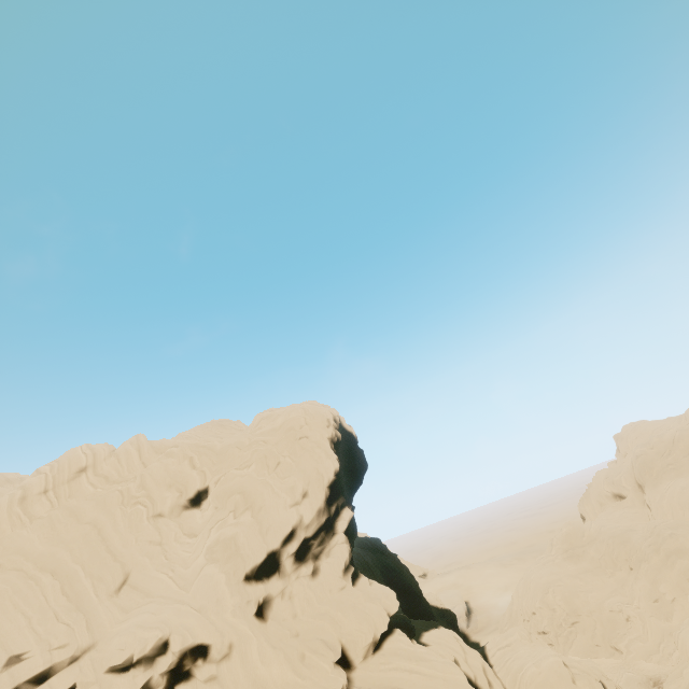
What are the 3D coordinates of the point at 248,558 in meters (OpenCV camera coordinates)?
(-7.02, 15.58, 25.11)

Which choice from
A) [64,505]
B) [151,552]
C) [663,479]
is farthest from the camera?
[663,479]

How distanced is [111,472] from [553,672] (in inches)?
1928

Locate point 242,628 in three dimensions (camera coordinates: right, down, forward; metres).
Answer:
(-6.69, 18.66, 22.66)

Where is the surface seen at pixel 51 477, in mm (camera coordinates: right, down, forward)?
(-28235, 12796, 33156)

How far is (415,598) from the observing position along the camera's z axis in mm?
50688

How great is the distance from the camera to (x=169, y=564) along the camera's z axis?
89.2 feet

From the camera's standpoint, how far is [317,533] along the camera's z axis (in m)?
28.4

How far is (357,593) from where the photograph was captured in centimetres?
2664

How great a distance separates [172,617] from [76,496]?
58.8 ft

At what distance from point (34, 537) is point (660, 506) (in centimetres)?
8968

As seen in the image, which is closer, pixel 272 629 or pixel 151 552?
pixel 272 629

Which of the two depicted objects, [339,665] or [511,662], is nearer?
[339,665]

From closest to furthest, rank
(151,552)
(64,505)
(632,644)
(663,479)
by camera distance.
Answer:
(151,552) < (64,505) < (632,644) < (663,479)

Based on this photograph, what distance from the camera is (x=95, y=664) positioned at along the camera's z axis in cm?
2102

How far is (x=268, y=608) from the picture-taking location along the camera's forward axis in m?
24.5

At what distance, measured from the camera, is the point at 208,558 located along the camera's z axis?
1014 inches

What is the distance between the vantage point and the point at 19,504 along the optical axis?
3095 centimetres

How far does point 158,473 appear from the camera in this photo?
32.8 meters

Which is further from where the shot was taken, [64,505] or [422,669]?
[64,505]

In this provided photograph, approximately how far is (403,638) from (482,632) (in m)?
64.3

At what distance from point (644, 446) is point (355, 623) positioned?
77974 mm

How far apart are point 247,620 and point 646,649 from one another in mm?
61027
